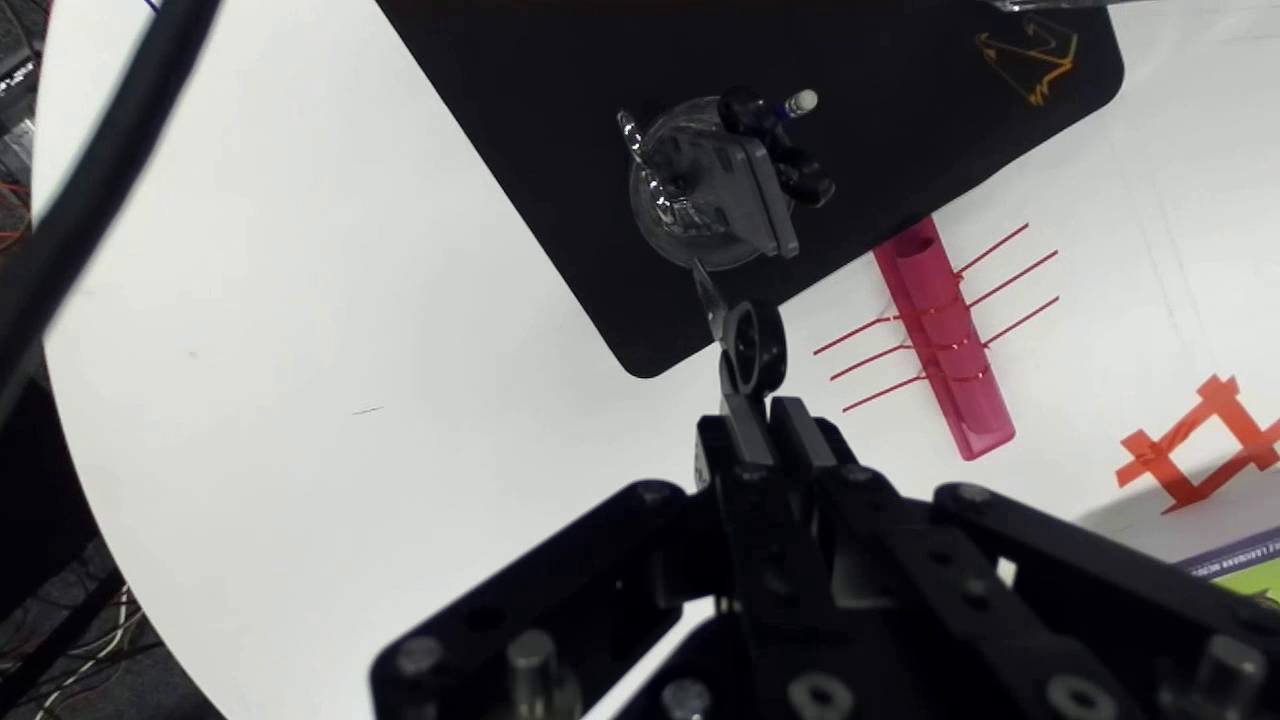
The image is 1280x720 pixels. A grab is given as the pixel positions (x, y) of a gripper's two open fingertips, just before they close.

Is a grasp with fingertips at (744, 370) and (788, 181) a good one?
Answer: No

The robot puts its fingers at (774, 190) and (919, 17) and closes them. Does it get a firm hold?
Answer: No

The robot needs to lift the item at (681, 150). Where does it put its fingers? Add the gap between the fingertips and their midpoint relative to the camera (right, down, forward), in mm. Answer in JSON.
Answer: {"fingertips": [[726, 273], [787, 64]], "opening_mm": 88, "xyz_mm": [48, -79, 305]}

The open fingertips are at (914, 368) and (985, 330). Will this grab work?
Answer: Yes

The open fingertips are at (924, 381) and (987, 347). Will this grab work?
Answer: Yes

